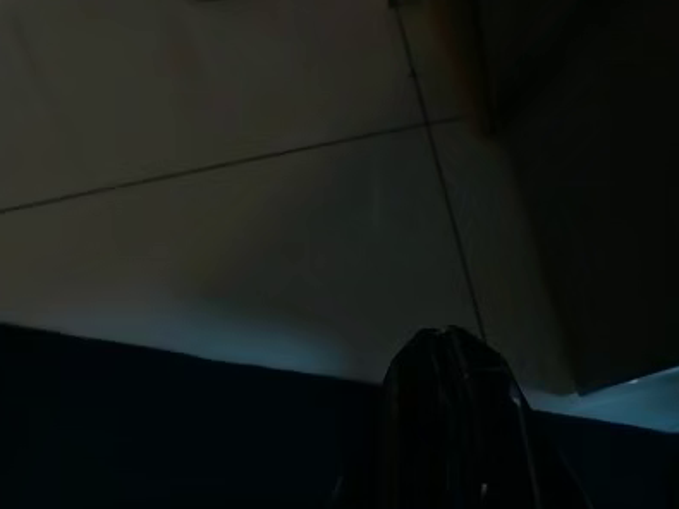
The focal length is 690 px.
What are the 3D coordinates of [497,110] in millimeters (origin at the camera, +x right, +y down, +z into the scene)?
(160, -145, 702)

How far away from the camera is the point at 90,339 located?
0.70 meters

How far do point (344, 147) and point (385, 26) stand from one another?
0.508 ft

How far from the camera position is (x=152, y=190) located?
2.480 feet

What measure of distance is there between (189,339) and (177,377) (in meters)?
0.04

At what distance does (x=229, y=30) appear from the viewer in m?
0.81

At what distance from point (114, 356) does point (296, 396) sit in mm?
183

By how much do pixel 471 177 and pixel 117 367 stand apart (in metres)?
0.40

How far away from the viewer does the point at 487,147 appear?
0.74m

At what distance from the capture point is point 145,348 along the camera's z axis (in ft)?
2.28

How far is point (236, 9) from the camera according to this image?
2.665ft

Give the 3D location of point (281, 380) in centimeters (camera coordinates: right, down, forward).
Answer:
(-5.6, 12.2, 67.8)

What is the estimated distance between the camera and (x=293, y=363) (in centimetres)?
68.4

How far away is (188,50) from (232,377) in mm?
373

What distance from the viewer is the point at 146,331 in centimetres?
70.2

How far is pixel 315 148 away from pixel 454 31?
252mm

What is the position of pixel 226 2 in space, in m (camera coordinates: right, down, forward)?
(-0.128, -0.287, 0.815)

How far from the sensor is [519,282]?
0.69 meters
